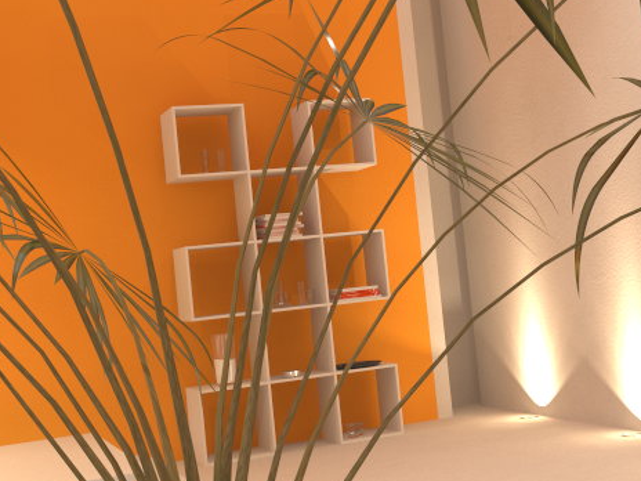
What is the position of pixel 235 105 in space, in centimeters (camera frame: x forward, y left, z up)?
(704, 48, 77)

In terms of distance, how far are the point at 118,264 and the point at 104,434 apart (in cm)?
96

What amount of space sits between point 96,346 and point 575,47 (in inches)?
208

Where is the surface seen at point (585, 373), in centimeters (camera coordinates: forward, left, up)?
(679, -148, -75)

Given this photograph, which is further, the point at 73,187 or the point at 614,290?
the point at 73,187

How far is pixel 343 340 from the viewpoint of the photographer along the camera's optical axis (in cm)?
758

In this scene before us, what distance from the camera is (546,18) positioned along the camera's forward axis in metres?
1.43

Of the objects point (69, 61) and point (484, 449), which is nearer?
point (484, 449)

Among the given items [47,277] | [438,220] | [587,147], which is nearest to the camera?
[587,147]

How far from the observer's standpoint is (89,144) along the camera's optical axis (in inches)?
283

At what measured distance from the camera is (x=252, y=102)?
7490 mm

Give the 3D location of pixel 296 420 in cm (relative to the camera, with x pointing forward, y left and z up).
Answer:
(746, 14, -108)

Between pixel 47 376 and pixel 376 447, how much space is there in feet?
6.15

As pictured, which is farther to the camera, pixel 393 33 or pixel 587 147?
pixel 393 33

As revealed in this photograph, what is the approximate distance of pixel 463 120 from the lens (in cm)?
804

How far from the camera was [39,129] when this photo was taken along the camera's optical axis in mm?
7109

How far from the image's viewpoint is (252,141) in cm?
748

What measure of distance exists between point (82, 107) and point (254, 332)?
1.63 meters

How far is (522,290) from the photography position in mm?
7434

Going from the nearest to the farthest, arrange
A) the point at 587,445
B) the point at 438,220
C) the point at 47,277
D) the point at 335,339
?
the point at 587,445 → the point at 47,277 → the point at 335,339 → the point at 438,220

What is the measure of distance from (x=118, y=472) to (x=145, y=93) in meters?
5.53

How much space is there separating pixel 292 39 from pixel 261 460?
2563 millimetres

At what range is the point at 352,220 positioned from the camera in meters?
7.64
